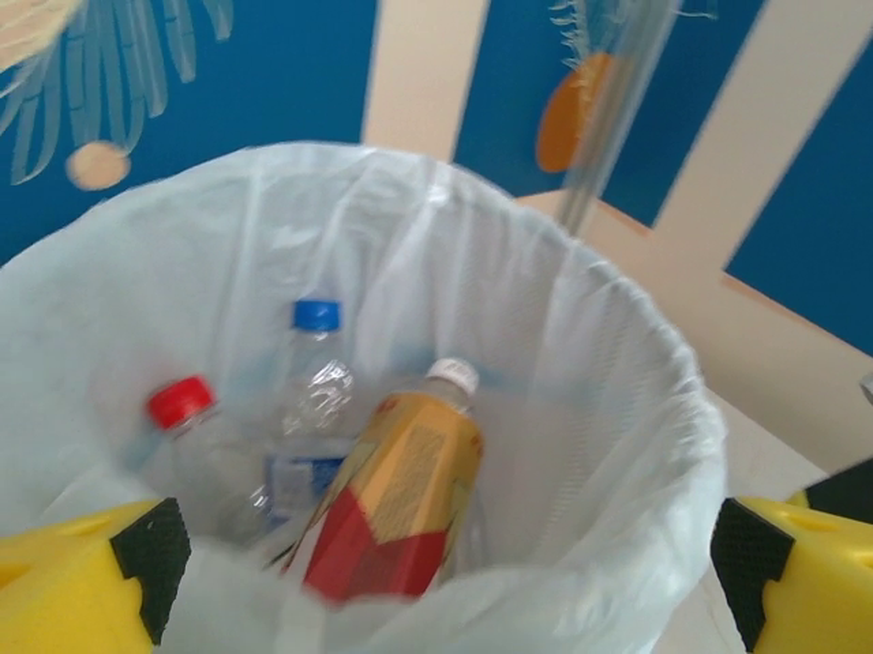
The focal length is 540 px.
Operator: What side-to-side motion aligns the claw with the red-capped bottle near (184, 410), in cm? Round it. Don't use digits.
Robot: Left thirteen centimetres.
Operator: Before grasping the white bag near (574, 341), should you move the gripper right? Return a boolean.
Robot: True
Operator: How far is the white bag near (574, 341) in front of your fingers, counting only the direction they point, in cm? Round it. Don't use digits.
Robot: Eighteen centimetres.
